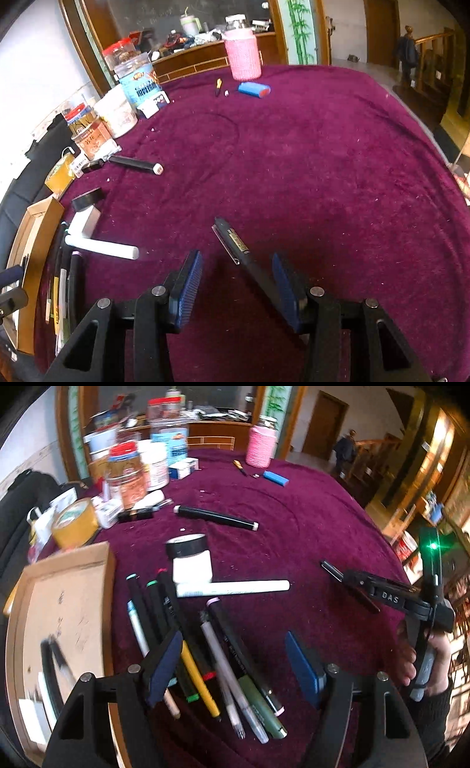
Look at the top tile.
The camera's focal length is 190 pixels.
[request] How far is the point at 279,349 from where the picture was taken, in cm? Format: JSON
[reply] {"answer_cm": 9.8}
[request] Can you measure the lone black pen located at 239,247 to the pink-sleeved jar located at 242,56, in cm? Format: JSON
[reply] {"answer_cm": 44.4}
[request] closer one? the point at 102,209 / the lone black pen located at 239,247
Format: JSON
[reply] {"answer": "lone black pen located at 239,247"}
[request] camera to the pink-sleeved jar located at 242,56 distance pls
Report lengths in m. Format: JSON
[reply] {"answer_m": 0.385}
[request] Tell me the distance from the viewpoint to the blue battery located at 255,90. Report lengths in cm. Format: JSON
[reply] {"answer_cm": 34.9}
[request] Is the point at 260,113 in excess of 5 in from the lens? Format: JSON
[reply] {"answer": true}
